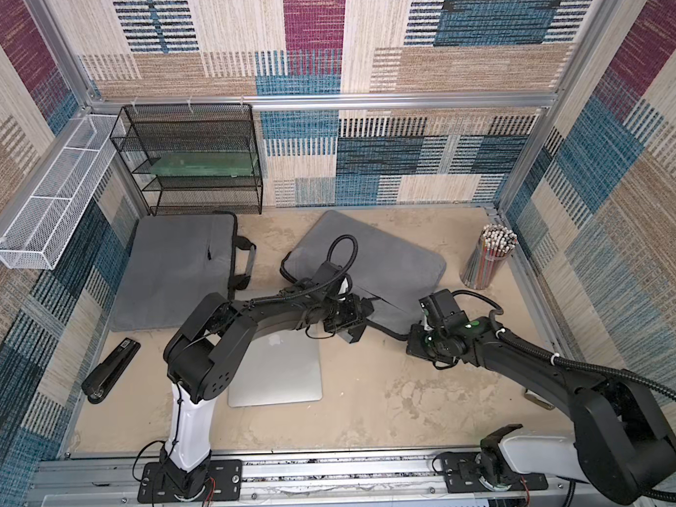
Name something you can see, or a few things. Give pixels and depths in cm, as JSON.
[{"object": "grey zippered laptop bag", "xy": [173, 263], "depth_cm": 107.4}, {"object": "black wire mesh shelf", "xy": [185, 160], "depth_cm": 99.7}, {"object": "white wire mesh basket", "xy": [32, 240], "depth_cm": 71.1}, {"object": "cup of coloured pencils", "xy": [496, 243], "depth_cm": 90.2}, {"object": "green mat on shelf", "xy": [243, 164], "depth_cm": 94.6}, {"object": "black stapler", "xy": [98, 383], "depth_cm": 84.6}]
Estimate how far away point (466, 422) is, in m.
0.819
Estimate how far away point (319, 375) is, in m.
0.876
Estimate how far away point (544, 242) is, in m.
1.068
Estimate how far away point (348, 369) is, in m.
0.903
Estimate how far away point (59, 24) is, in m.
0.816
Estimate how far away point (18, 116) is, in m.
0.735
